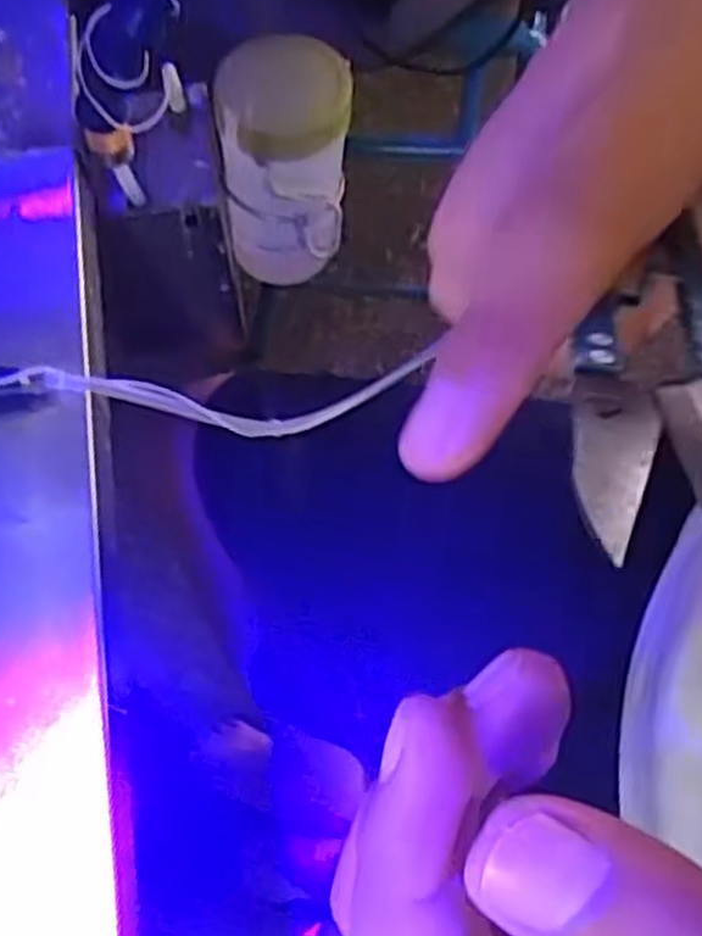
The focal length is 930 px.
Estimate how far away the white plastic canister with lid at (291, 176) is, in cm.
54.7
